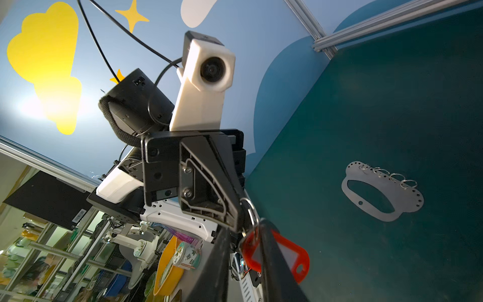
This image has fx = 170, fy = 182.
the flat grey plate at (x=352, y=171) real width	85 mm
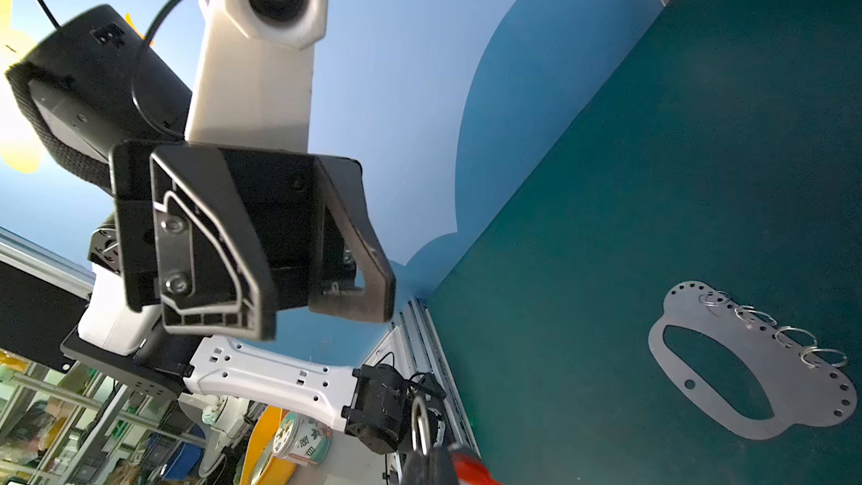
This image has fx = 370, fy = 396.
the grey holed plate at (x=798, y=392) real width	92 mm
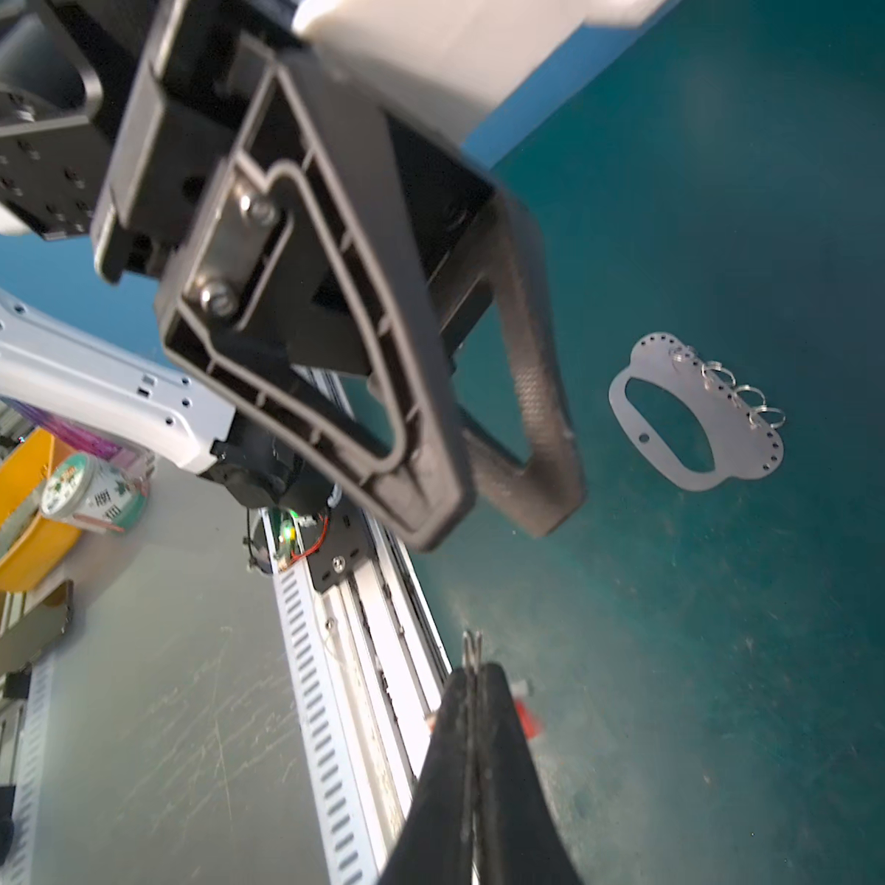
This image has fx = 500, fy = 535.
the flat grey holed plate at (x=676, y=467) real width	96 mm
